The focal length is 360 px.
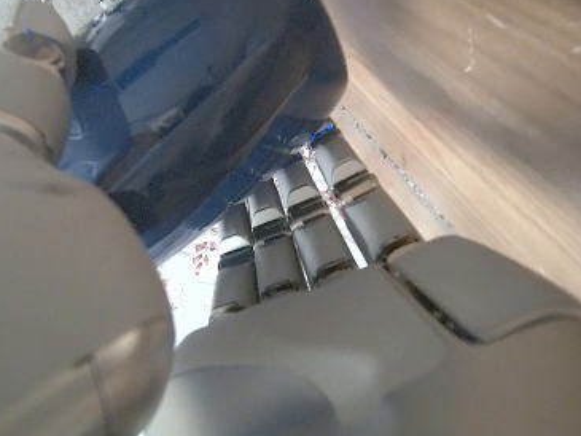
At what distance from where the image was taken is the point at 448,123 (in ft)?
0.55

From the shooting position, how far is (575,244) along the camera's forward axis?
136mm

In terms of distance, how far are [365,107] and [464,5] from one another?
0.530 feet

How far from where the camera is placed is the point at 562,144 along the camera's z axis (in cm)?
10.9

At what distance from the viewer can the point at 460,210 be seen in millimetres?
223

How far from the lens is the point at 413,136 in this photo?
0.710 feet

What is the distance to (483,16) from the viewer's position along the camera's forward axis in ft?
0.34

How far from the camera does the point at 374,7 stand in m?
0.16

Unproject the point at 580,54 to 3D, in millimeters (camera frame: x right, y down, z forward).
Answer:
(66, -35, 85)

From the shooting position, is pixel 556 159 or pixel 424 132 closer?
pixel 556 159

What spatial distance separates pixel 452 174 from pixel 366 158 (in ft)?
0.61

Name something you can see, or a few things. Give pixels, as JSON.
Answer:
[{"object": "mug", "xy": [214, 89]}]

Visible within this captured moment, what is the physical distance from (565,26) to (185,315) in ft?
2.11

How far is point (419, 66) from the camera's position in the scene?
0.15 metres

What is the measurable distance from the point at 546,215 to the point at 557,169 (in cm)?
2.9

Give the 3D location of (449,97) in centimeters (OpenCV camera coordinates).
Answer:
(6.5, -4.5, 14.9)
